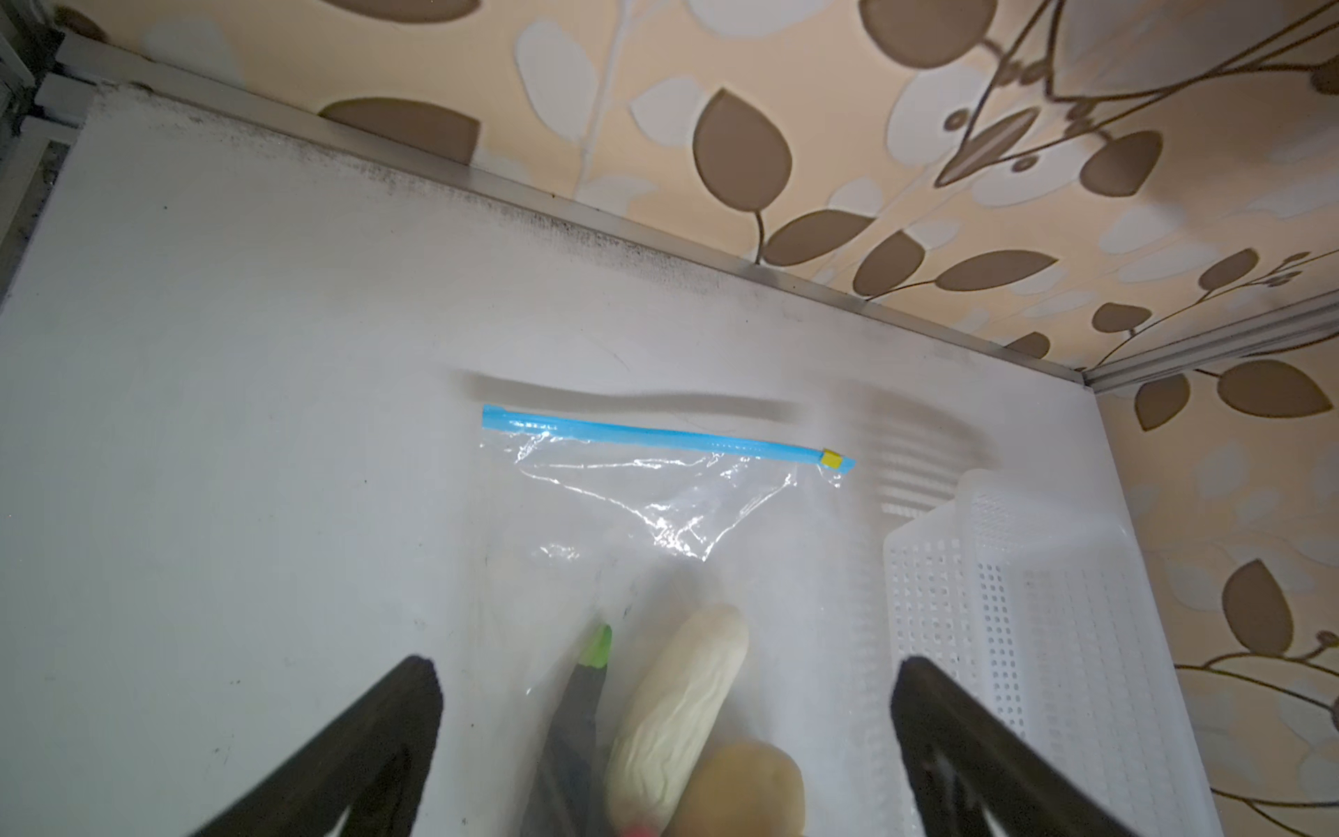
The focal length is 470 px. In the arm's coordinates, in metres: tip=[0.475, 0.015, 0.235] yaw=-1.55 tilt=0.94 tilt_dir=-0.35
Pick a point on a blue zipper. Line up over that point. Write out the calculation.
Blue zipper: pixel (499, 420)
Where the gripper would land: (497, 646)
Gap right in the image ≈ -0.016 m
Gap up in the image ≈ 0.125 m
Image right, in the arm's axes = (cos(yaw), sin(yaw)) = (cos(-1.55), sin(-1.55)) = (0.021, -1.000)
Image up, in the arm's axes = (-sin(yaw), cos(yaw)) = (1.000, 0.021)
Move = gap right · image right + gap up · image up = -0.016 · (0.021, -1.000) + 0.125 · (1.000, 0.021) = (0.125, 0.019) m
Target = tip + move = (0.475, 0.015) + (0.125, 0.019) = (0.600, 0.034) m
Distance to move = √(0.125² + 0.019²) = 0.126 m
Already lined up (within 0.02 m)? 0.126 ≥ 0.02, so no
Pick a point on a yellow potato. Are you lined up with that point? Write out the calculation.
Yellow potato: pixel (741, 797)
Where the gripper would land: (497, 646)
Gap right in the image ≈ 0.133 m
Gap up in the image ≈ -0.074 m
Image right, in the arm's axes = (cos(yaw), sin(yaw)) = (cos(-1.55), sin(-1.55)) = (0.021, -1.000)
Image up, in the arm's axes = (-sin(yaw), cos(yaw)) = (1.000, 0.021)
Move = gap right · image right + gap up · image up = 0.133 · (0.021, -1.000) + (-0.074) · (1.000, 0.021) = (-0.071, -0.135) m
Target = tip + move = (0.475, 0.015) + (-0.071, -0.135) = (0.404, -0.120) m
Distance to move = √((-0.071)² + (-0.135)²) = 0.153 m
Lined up (within 0.02 m)? 0.153 ≥ 0.02, so no
